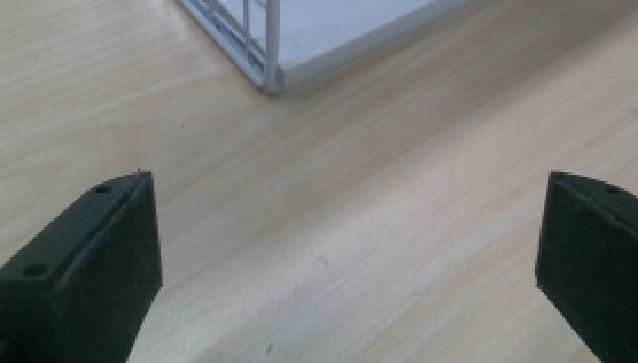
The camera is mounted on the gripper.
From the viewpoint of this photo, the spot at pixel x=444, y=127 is 7.6 inches away.
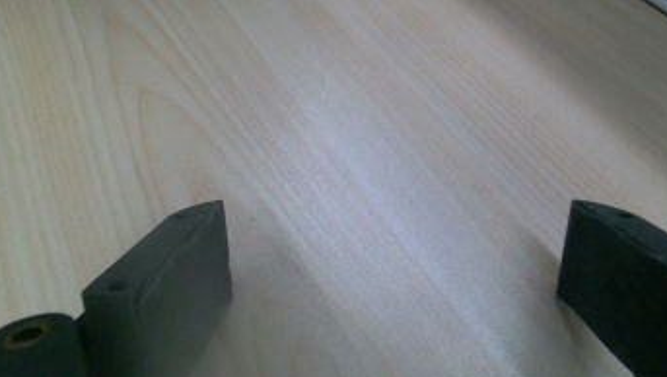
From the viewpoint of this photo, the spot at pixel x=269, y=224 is 4.3 inches away.
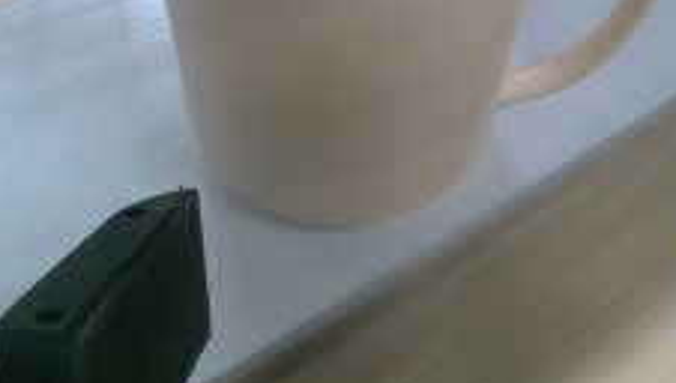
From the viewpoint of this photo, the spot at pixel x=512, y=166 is 7.4 inches away.
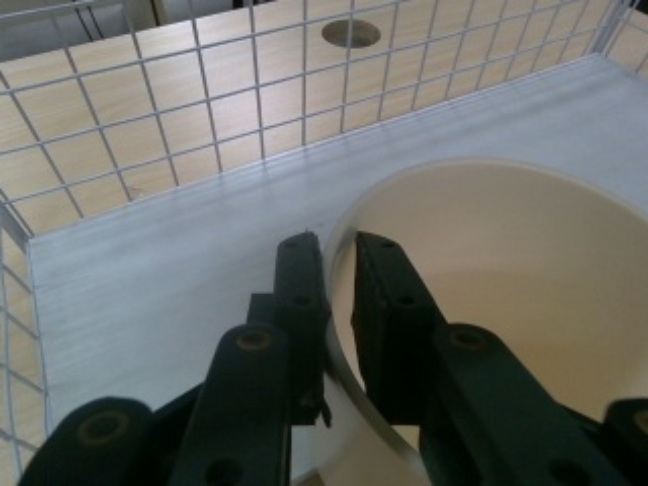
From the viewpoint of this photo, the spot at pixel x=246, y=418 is 2.2 inches away.
